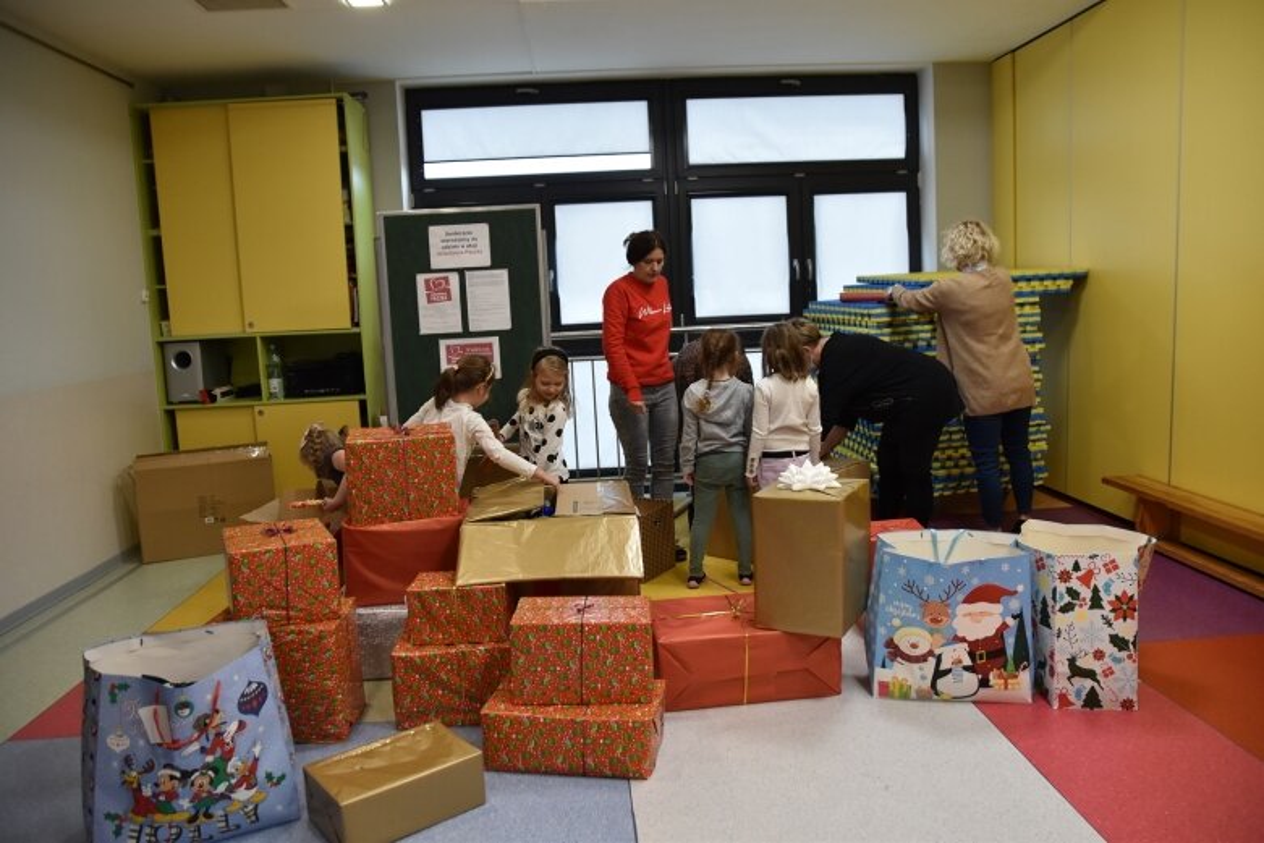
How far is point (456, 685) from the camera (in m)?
2.881
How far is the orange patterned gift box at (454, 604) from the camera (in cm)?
290.4
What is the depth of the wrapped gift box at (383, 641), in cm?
329.9
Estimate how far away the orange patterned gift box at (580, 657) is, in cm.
262.3
